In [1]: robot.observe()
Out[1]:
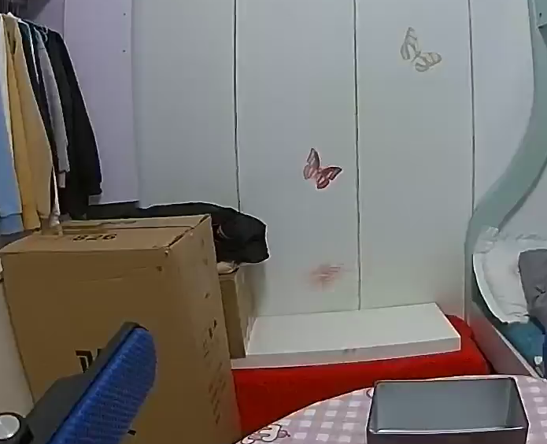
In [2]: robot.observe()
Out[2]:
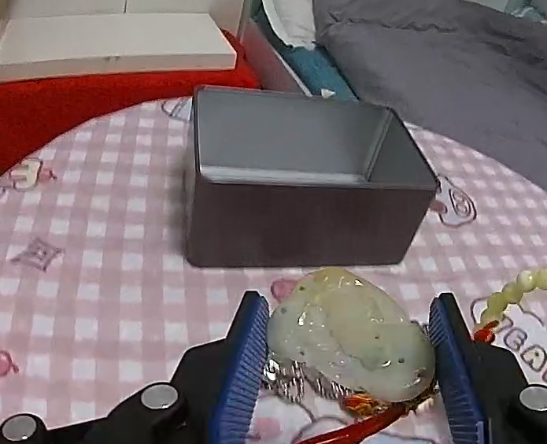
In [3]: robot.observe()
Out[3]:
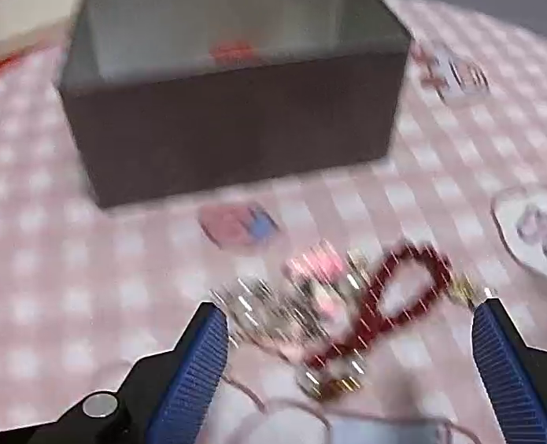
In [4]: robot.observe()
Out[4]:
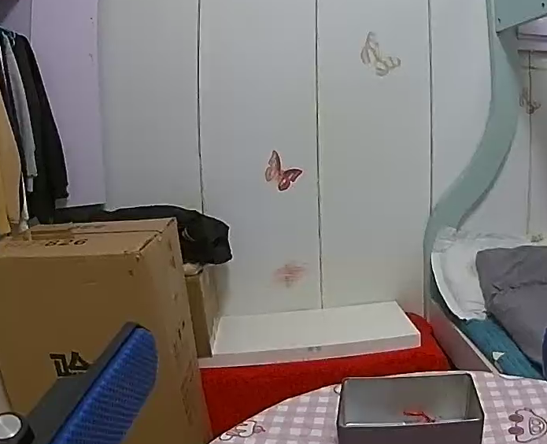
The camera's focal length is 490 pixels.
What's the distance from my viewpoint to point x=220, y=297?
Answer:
167.9 cm
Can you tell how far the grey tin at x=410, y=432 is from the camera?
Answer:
41.3 cm
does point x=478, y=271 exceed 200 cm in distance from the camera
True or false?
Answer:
false
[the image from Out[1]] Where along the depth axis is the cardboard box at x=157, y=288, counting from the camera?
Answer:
91.6 cm
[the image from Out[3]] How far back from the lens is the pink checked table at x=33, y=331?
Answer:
17.1 cm
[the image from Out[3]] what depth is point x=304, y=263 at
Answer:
19.2 cm
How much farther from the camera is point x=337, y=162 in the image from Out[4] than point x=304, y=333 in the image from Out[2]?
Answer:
147.7 cm
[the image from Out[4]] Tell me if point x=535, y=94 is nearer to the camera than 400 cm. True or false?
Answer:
true
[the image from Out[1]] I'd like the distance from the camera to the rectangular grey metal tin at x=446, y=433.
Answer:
36.3 cm
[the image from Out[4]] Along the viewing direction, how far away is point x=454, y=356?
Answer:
139.9 cm
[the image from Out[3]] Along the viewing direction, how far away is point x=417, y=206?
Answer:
21.0 cm
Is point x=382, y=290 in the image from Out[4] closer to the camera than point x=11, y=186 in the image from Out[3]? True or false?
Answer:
false
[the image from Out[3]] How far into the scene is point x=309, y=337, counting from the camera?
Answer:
17.2 cm
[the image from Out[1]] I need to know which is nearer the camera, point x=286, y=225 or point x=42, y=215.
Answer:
point x=42, y=215
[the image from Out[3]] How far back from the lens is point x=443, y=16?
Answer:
33.2 cm
